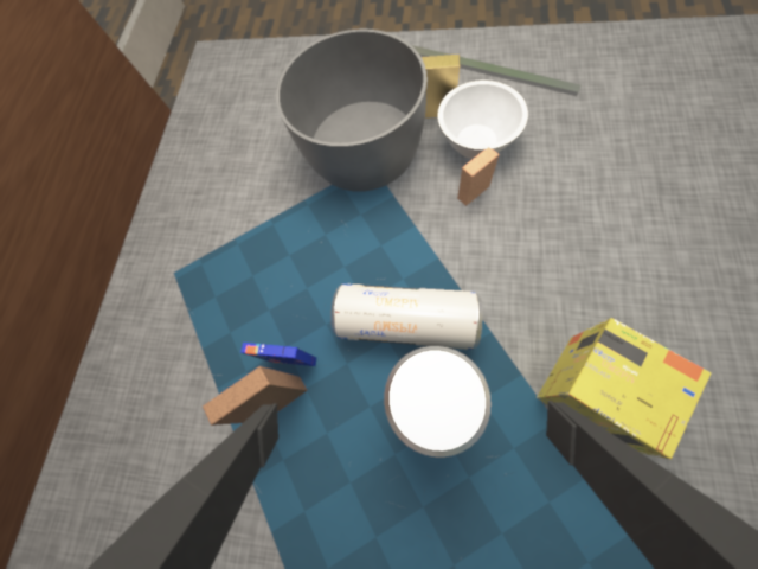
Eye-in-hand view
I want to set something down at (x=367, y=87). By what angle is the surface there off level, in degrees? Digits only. 79
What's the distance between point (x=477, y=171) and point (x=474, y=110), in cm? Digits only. 12.0
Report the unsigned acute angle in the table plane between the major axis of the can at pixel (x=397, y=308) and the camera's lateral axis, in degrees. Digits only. 6
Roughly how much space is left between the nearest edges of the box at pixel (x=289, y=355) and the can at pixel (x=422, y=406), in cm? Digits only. 8.6
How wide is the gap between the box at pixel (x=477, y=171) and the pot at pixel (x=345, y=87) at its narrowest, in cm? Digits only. 6.0
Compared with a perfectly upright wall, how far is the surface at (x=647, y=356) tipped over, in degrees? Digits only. 90
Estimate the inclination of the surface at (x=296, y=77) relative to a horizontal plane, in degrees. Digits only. 89
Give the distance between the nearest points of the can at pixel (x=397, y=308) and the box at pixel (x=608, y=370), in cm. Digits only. 6.7
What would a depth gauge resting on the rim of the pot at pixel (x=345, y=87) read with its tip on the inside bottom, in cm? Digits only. 8.3
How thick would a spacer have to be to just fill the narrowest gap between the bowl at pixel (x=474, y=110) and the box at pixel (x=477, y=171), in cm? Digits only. 0.6
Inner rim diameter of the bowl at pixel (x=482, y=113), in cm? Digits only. 8.5
